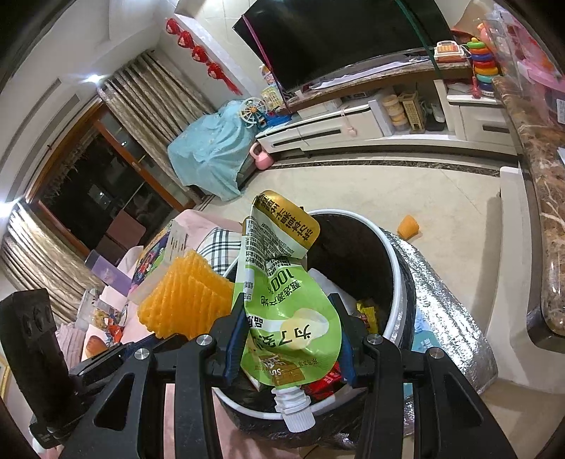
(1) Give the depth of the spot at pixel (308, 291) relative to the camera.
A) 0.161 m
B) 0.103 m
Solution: B)
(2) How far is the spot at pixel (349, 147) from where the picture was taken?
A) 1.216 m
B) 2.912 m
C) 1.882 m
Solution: A)
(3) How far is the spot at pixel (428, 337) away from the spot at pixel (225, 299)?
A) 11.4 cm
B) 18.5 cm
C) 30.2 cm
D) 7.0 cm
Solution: C)
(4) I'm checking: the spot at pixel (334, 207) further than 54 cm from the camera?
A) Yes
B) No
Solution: A)
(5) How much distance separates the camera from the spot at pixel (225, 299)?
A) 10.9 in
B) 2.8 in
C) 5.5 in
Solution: C)
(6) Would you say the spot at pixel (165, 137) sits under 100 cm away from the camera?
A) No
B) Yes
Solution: A)
